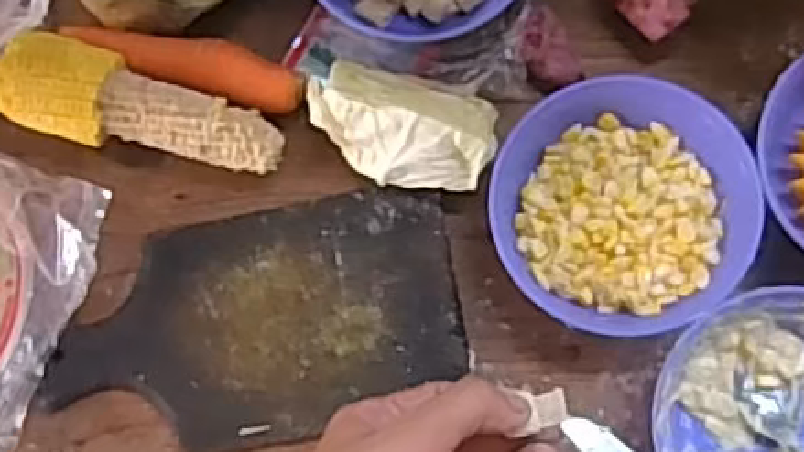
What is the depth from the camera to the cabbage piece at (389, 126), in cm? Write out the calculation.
Edges: (304, 101), (498, 145)
True span across the view: about 11.6 cm
Apparent span = sqrt((498 - 304)^2 + (145 - 101)^2) = 199 px
Focal length: about 1050 px
Distance from the camera = focal length * true span / apparent span = 1050 * 11.6 / 199 = 61.2 cm
